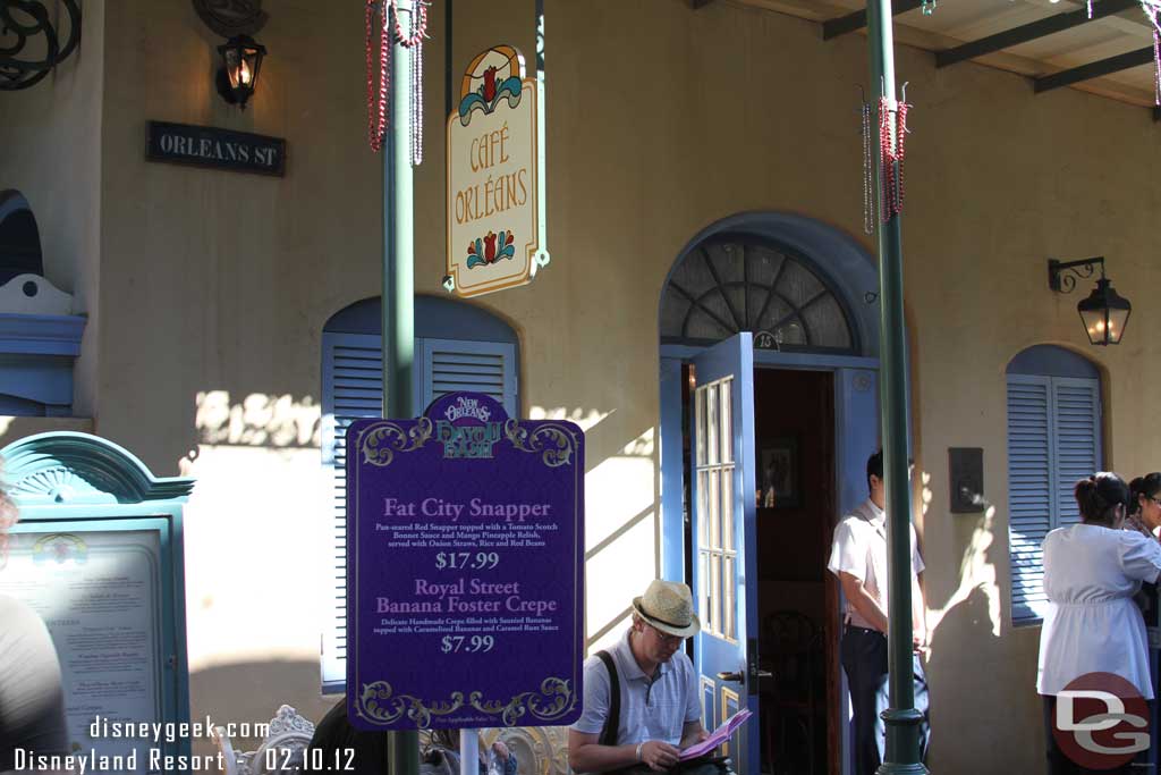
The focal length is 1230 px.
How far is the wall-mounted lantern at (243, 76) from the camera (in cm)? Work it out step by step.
Opposite edges: (247, 34), (226, 102)
Actual size ≈ 32.6 cm
Apparent size = √((247 - 226)² + (102 - 34)²) = 71 px
Depth = focal length · actual size / apparent size = 1230 · 32.6 / 71 = 564.8 cm
